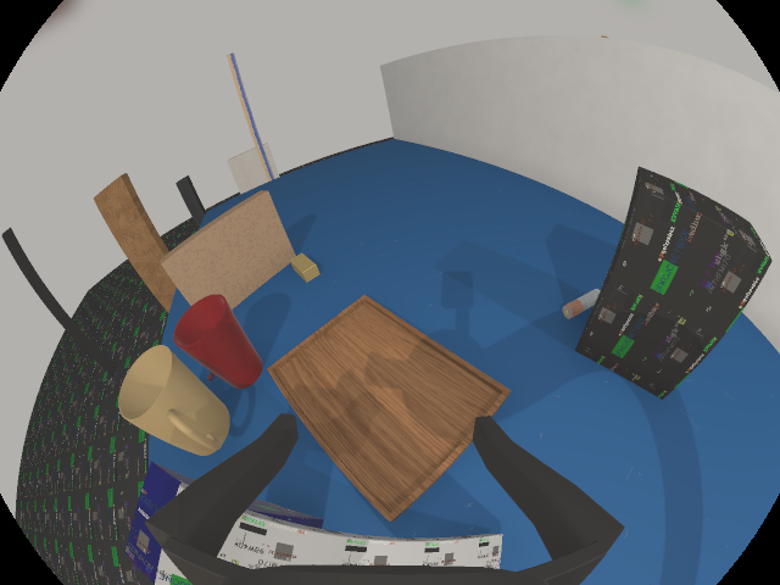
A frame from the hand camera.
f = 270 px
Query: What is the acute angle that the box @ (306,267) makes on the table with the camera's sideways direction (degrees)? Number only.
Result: 50
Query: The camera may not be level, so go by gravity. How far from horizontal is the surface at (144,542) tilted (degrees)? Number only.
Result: 0
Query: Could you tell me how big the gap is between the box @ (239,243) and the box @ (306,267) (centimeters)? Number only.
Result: 2.6
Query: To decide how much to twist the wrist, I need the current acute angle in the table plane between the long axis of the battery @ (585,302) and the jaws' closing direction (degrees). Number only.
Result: 17
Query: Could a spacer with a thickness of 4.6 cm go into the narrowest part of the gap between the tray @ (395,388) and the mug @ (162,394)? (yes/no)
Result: yes
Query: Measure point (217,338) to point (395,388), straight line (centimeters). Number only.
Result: 19.2
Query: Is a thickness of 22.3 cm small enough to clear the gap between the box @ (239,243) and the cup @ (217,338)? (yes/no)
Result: no
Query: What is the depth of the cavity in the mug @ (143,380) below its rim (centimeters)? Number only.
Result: 10.3
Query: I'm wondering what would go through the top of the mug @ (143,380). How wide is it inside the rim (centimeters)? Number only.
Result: 9.0
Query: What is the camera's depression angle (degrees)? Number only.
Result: 42
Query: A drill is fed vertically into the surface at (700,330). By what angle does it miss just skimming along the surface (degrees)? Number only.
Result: 0
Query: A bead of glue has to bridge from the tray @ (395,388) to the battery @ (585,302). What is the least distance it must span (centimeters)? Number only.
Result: 13.0
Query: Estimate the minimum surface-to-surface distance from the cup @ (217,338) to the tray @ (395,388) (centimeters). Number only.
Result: 1.5
